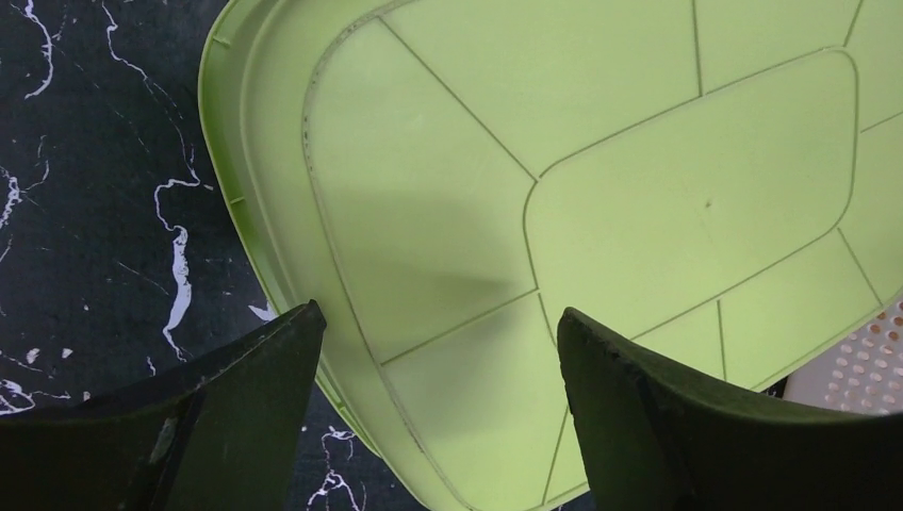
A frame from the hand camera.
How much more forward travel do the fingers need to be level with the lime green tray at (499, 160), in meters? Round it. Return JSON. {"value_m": 0.04}
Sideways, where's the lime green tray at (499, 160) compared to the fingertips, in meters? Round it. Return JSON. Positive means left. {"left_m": -0.02}
